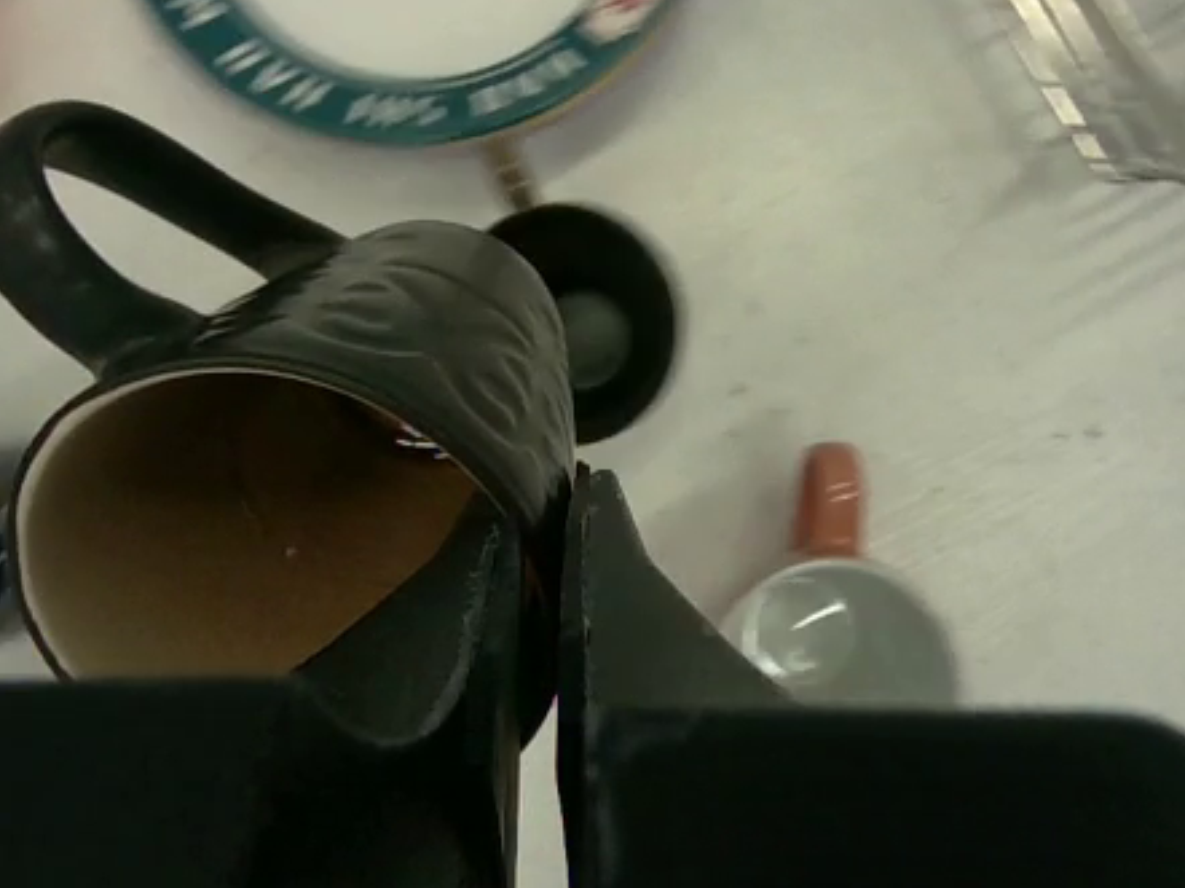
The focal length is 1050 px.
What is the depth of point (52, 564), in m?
0.13
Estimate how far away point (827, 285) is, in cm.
36.7
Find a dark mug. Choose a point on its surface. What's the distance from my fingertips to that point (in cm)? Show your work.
Where the fingertips would meet: at (548, 533), depth ≈ 14.8 cm
Dark mug: at (264, 460), depth ≈ 16.8 cm
Ahead = object depth - fingertip depth = 16.8 - 14.8 = 2.0 cm
Right of the fingertips ≈ -4.7 cm
Down from the fingertips ≈ -0.8 cm
Total distance = √(ahead² + right² + down²) = √(2.0² + (-4.7)² + (-0.8)²) = 5.2 cm
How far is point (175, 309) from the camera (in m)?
0.13
